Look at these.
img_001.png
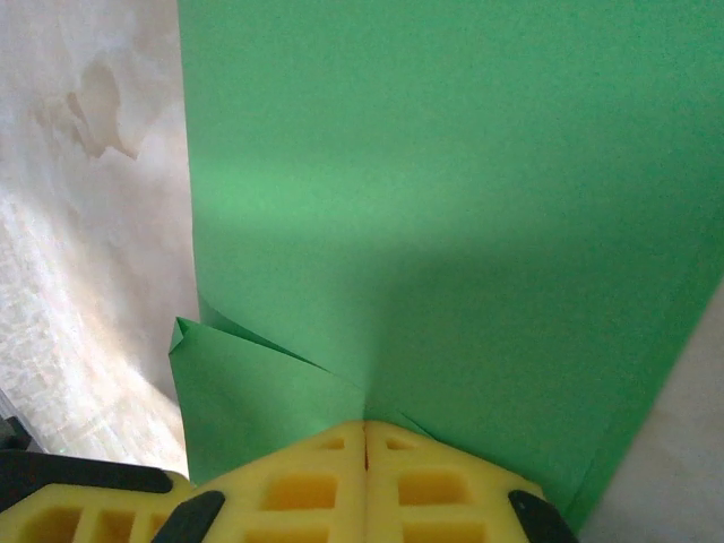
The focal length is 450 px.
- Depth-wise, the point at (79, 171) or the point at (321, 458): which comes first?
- The point at (321, 458)
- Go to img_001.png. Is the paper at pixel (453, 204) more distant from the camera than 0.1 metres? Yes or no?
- No
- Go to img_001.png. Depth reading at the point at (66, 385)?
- 0.265 metres
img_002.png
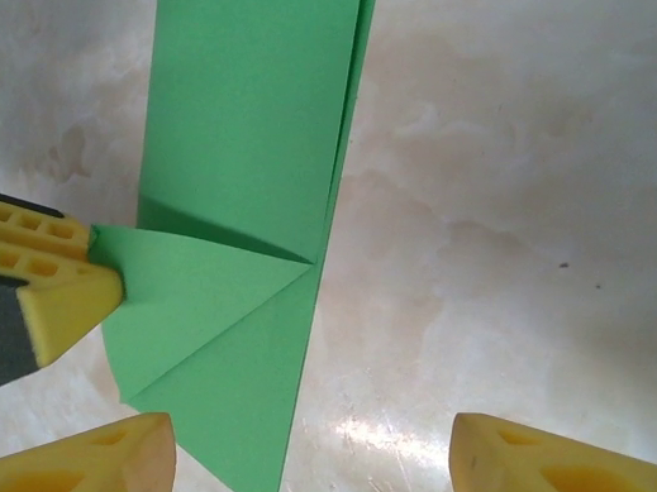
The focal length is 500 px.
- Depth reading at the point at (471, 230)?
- 0.128 metres
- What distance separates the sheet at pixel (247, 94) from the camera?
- 0.170 metres
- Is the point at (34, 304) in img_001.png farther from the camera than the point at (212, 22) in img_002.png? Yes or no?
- Yes
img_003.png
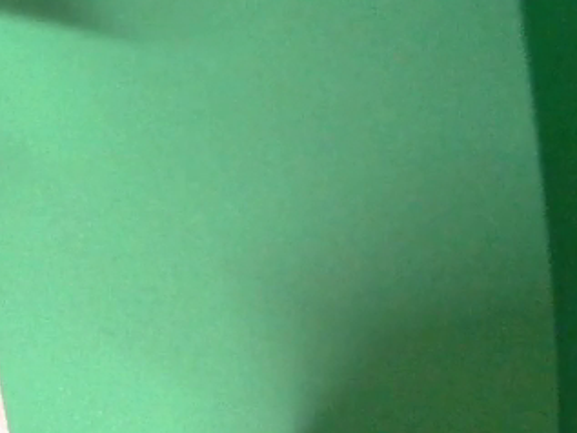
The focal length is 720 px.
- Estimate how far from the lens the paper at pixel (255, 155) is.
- 0.079 metres
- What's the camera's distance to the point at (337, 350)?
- 0.081 metres
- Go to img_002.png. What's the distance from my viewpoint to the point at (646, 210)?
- 0.106 metres
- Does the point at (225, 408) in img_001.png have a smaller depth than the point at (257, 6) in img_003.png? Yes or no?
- No
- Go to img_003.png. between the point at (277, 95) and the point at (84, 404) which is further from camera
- The point at (84, 404)
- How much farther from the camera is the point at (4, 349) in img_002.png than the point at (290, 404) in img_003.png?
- 0.078 metres
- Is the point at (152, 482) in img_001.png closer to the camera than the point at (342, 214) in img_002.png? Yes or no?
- Yes
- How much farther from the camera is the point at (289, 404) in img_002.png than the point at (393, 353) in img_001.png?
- 0.089 metres
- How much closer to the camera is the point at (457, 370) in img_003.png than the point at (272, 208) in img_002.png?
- 0.095 metres
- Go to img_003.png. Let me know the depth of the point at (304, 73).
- 0.072 metres
